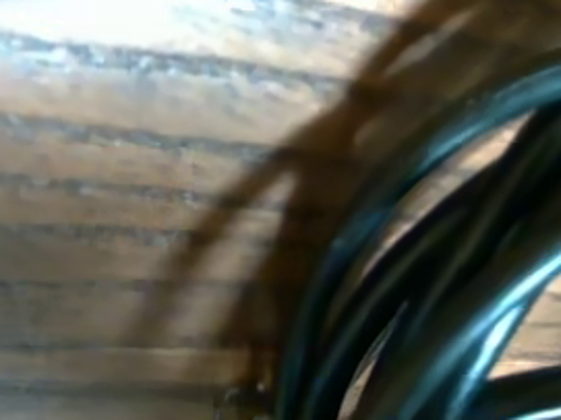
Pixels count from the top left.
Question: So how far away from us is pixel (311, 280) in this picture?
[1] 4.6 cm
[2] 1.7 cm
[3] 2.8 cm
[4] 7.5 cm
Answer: [4] 7.5 cm

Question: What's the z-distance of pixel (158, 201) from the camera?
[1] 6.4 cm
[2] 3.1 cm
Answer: [1] 6.4 cm

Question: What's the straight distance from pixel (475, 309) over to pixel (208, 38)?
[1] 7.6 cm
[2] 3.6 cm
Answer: [2] 3.6 cm

